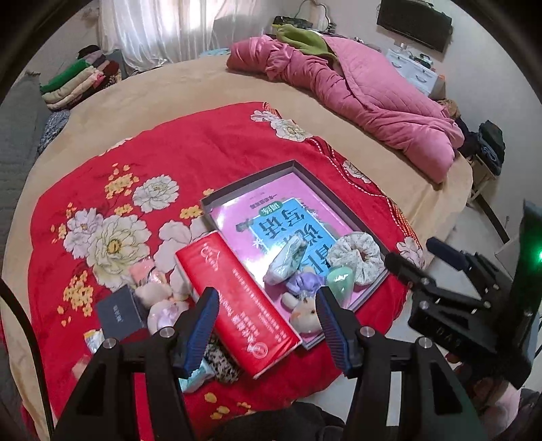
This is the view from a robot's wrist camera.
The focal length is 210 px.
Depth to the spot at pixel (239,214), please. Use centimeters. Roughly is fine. 38 cm
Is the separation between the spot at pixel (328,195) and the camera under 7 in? no
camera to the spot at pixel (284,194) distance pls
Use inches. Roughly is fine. 16 in
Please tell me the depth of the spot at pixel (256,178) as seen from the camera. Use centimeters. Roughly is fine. 41 cm
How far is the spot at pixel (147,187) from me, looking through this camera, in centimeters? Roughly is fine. 40 cm
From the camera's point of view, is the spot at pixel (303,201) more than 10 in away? yes
